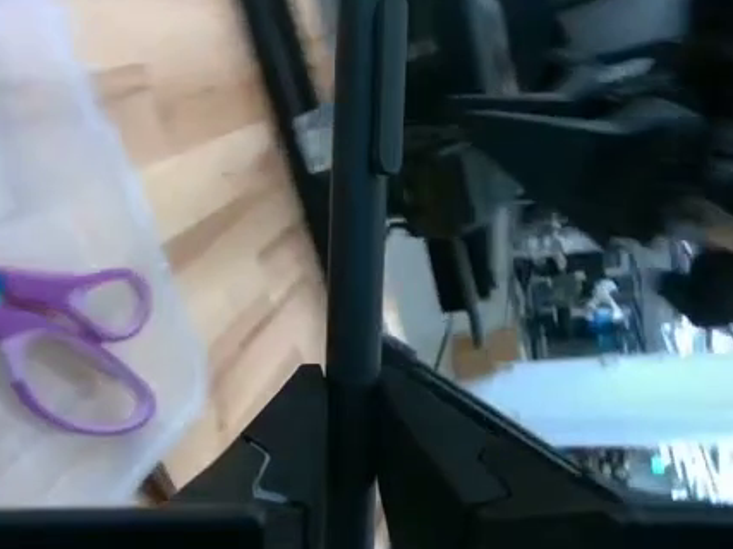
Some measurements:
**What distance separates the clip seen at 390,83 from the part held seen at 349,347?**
It comes to 4.3 centimetres.

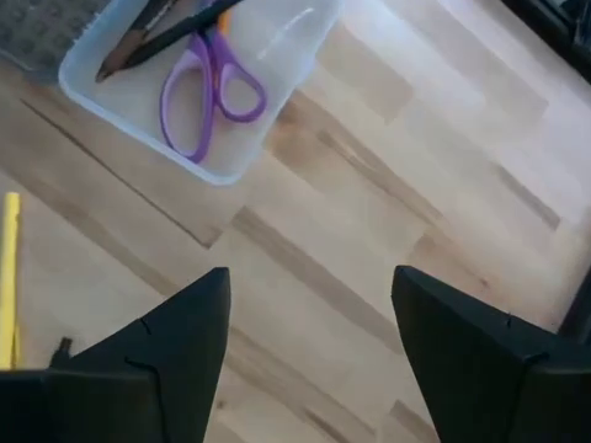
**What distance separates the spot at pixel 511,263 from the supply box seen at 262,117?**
It comes to 24.8 centimetres.

